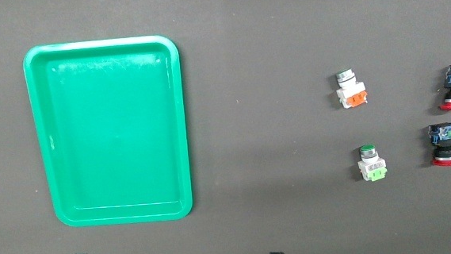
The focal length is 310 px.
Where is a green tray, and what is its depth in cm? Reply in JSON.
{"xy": [106, 98], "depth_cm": 55.6}
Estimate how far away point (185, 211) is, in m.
0.585
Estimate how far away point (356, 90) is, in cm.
52.4
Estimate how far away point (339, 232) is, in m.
0.626
